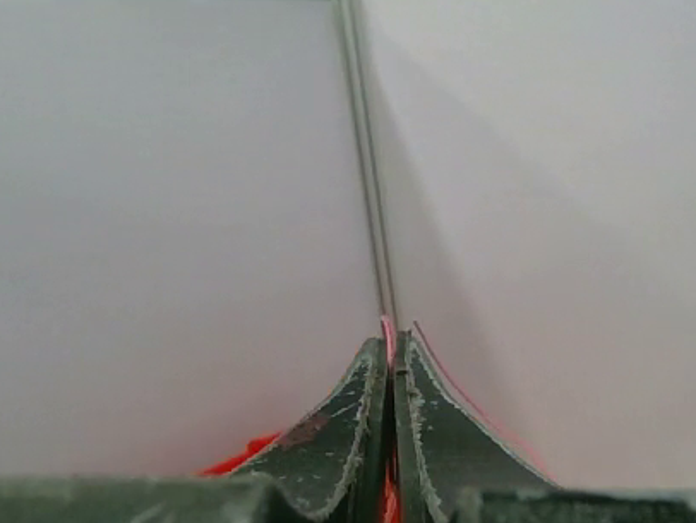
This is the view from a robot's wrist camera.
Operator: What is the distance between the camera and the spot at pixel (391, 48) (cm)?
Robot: 114.7 cm.
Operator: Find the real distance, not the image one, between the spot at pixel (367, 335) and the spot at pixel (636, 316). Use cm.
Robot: 52.8 cm.
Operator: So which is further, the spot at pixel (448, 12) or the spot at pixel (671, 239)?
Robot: The spot at pixel (448, 12).
